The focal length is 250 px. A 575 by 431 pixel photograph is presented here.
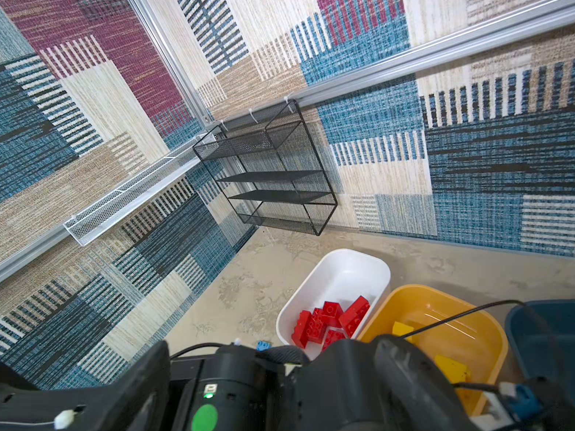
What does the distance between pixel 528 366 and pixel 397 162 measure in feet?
1.23

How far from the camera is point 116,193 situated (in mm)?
642

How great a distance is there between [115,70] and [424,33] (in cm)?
73.1

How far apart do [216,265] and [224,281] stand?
0.436ft

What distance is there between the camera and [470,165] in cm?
48.4

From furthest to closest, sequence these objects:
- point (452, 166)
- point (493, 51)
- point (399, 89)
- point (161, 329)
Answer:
point (161, 329) > point (452, 166) > point (399, 89) > point (493, 51)

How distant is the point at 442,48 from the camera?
14.81 inches

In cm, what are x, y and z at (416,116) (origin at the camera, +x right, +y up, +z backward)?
(24.3, 17.6, -48.3)

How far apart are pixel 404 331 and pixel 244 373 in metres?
0.36

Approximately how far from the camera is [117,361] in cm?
69.9

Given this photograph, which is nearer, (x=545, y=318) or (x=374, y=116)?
(x=545, y=318)

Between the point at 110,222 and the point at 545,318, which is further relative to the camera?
the point at 110,222

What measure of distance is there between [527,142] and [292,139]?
463 mm

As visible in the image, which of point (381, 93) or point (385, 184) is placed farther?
point (385, 184)

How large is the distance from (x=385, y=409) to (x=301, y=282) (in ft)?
1.93

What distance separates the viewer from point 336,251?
1.981ft

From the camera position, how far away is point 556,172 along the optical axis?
1.384ft

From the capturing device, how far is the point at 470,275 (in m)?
0.50

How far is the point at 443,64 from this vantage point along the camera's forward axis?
0.41m

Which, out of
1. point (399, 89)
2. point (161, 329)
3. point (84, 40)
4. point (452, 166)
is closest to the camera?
point (399, 89)

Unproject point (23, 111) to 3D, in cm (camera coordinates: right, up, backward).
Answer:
(-59.6, 21.9, -51.9)

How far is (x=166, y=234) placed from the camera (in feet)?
2.55

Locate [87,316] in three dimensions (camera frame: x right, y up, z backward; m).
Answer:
(-0.541, -0.255, -0.640)
